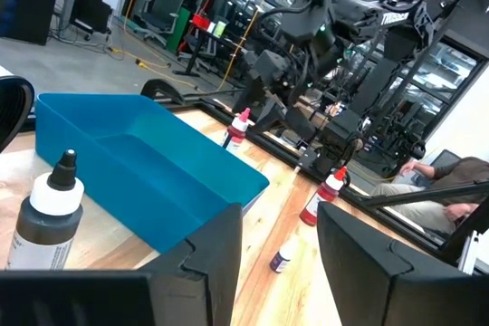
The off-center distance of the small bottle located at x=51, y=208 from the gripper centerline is 13.4 cm to the left.
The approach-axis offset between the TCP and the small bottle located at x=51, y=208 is 6.0 cm.
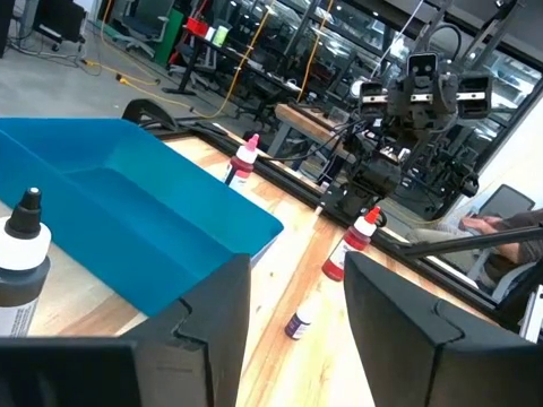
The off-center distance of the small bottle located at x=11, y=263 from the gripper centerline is 13.4 cm to the left.
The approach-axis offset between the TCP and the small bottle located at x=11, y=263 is 5.9 cm.
